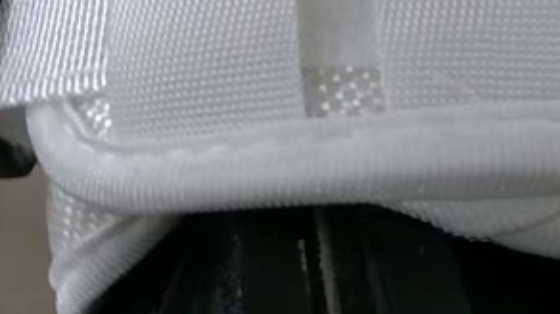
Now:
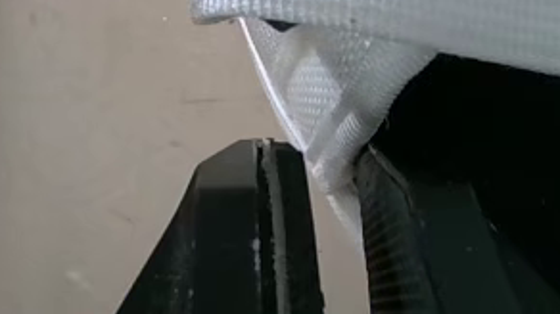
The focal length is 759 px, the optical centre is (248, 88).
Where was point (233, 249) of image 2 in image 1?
on the gripper
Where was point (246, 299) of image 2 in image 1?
on the gripper
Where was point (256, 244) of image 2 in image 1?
on the gripper
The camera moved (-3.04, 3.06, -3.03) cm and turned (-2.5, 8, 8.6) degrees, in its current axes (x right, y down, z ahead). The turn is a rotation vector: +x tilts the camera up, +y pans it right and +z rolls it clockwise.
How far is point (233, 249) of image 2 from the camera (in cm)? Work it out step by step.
Match in image 1: it moves with the camera, so can't triangulate
Depth by eye ≈ 6.7 cm
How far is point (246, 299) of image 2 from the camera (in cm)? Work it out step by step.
Match in image 1: it moves with the camera, so can't triangulate
Depth by eye ≈ 6.2 cm
